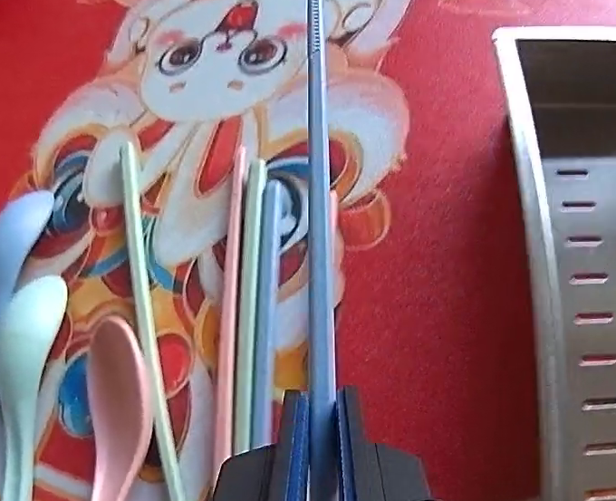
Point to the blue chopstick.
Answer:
[318, 219]

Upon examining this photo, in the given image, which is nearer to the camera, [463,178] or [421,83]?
[463,178]

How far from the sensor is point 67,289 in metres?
0.24

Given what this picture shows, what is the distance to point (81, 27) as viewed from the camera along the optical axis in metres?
0.36

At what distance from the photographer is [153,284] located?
0.772 feet

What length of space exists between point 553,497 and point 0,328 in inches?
8.97

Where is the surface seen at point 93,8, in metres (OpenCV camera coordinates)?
(-0.159, -0.180, 0.367)

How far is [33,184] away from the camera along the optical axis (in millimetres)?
288

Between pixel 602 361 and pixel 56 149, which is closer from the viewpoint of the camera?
pixel 602 361

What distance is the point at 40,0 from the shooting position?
0.40 meters

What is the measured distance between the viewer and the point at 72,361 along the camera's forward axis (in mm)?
227

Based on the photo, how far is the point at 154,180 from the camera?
0.867ft

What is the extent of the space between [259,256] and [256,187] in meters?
0.03

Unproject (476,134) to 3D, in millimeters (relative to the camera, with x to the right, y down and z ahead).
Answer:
(73, -51, 234)

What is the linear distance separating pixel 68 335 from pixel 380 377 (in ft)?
0.46

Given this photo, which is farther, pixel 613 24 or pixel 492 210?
pixel 613 24

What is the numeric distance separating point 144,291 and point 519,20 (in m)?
0.23

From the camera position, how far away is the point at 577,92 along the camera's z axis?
221 millimetres
